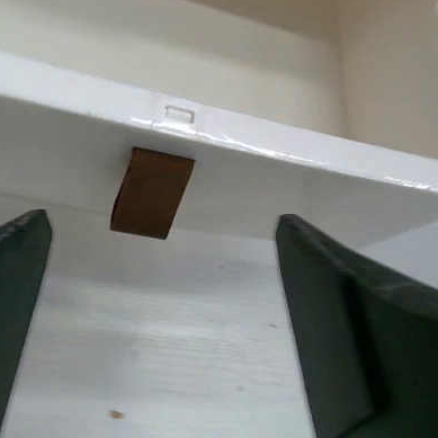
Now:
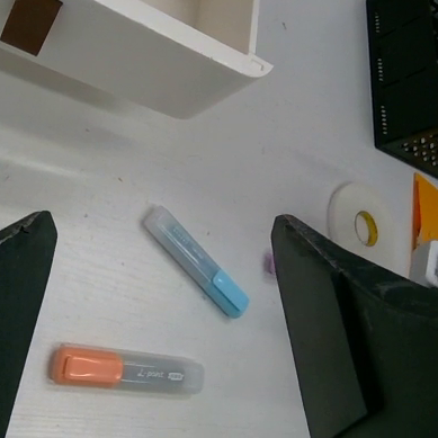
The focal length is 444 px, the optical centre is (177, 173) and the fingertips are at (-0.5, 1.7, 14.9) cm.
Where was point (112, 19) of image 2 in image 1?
[271, 168]
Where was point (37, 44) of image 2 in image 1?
[165, 225]
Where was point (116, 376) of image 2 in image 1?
out of view
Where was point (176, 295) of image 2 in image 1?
out of view
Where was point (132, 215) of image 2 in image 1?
[297, 375]
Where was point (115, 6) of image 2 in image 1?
[272, 148]
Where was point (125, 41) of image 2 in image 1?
[289, 188]
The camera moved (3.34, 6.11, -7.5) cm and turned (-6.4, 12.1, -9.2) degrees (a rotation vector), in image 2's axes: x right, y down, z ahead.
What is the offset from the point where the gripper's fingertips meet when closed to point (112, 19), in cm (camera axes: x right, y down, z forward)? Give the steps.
Same point in image 1: (271, 168)
Lens distortion: small
With the camera's turn undone = (271, 168) rotated by (6.4, -12.1, 9.2) degrees = (180, 126)
Parallax in y = 126 − 19 = 107 px
Pixels from centre = 126 − 173 = -47 px
Depth = (focal length × move down − pixels from centre × move ahead) / parallax = (444 × 6.11 − (-47) × (-7.5)) / 107 = (2712.84 − 352.5) / 107 = 2360.34 / 107 = 22.1 cm
Right of the camera = (x − centre x) × depth / focal length = (112 − 177) × 22.1 / 444 = -3.2 cm
Down from the camera = (y − centre y) × depth / focal length = (19 − 173) × 22.1 / 444 = -7.7 cm
Offset = (right, down, depth) − fingertips = (-3.2, -7.7, 22.1) − (-0.5, 1.7, 14.9) = (-2.7, -9.4, 7.2) cm
If I closed now, would that point be between the fingertips? no
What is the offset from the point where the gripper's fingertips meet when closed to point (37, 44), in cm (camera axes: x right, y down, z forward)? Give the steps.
Same point in image 1: (165, 225)
Lens distortion: small
With the camera's turn undone = (165, 225) rotated by (6.4, -12.1, 9.2) degrees = (65, 166)
Parallax in y = 166 − 44 = 122 px
Pixels from centre = 166 − 173 = -7 px
Depth = (focal length × move down − pixels from centre × move ahead) / parallax = (444 × 6.11 − (-7) × (-7.5)) / 122 = (2712.84 − 52.5) / 122 = 2660.34 / 122 = 21.8 cm
Right of the camera = (x − centre x) × depth / focal length = (37 − 177) × 21.8 / 444 = -6.9 cm
Down from the camera = (y − centre y) × depth / focal length = (44 − 173) × 21.8 / 444 = -6.3 cm
Offset = (right, down, depth) − fingertips = (-6.9, -6.3, 21.8) − (-0.5, 1.7, 14.9) = (-6.4, -8.0, 6.9) cm
If I closed now, would that point be between the fingertips? no
